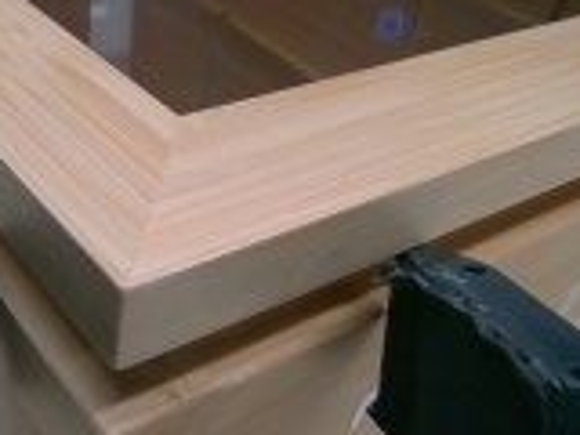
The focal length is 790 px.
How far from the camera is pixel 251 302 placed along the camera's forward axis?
80mm

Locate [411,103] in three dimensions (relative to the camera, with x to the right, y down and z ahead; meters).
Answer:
(0.014, -0.014, 0.102)

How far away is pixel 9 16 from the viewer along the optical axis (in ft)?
0.337

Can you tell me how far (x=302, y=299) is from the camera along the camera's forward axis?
9.2 cm

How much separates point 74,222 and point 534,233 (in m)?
0.072

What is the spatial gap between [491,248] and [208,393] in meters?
0.048

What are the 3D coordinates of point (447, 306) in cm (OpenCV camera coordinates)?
(1.5, 0.9, 8.5)

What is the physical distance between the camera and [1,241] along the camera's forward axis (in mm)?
89

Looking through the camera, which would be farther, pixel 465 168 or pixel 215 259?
pixel 465 168

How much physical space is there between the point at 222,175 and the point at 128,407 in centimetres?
2.5

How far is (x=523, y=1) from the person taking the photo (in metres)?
0.260

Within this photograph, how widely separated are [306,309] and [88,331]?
0.027 meters

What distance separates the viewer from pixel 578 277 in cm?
15.3

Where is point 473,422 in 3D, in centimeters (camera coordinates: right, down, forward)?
(1.7, 2.0, 8.1)

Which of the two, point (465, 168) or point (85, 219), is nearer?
point (85, 219)

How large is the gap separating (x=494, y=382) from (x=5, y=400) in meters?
0.055

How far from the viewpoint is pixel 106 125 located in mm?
85

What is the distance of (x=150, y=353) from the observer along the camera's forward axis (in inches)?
2.87

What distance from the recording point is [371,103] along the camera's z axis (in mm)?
100

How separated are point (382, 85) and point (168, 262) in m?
0.046
